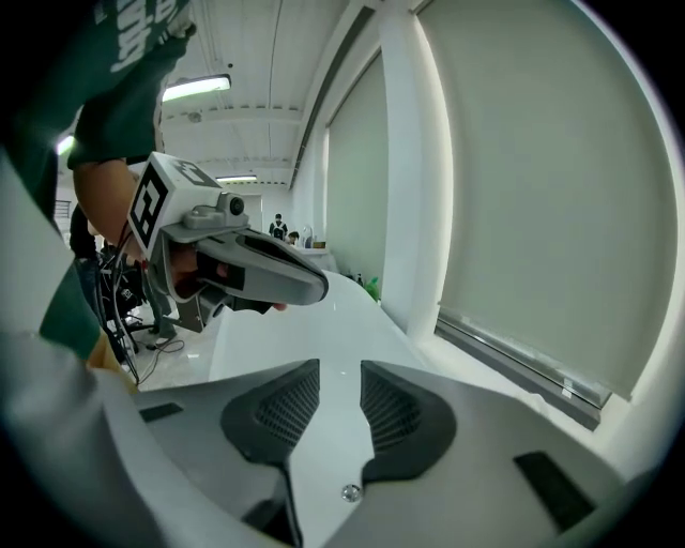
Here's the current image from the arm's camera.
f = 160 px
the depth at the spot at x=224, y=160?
Along the camera's viewing axis, the spot at x=224, y=160 is 2.57 meters out.
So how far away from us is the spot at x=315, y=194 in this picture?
In camera coordinates, the spot at x=315, y=194 has a depth of 1.88 meters.
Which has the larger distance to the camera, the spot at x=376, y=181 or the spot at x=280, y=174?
Looking at the spot at x=376, y=181 and the spot at x=280, y=174, the one further back is the spot at x=280, y=174.
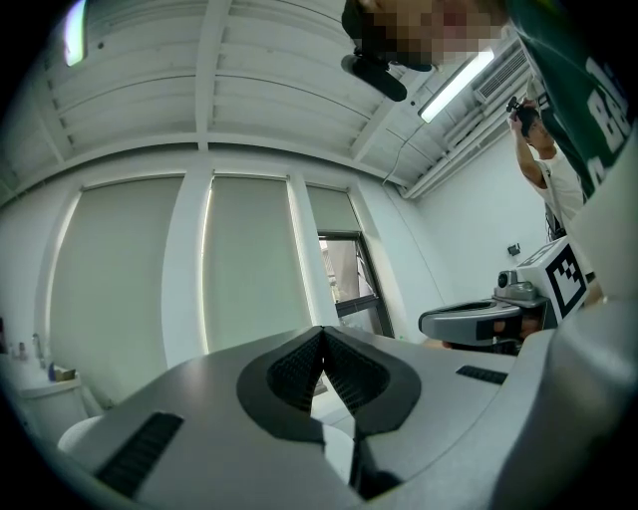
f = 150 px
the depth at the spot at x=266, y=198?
Along the camera's viewing axis, the spot at x=266, y=198 is 1.33 meters out.
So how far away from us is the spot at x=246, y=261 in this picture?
In camera coordinates, the spot at x=246, y=261 has a depth of 1.05 meters.
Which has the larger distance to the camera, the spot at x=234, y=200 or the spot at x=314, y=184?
Looking at the spot at x=234, y=200 and the spot at x=314, y=184, the one further back is the spot at x=314, y=184.
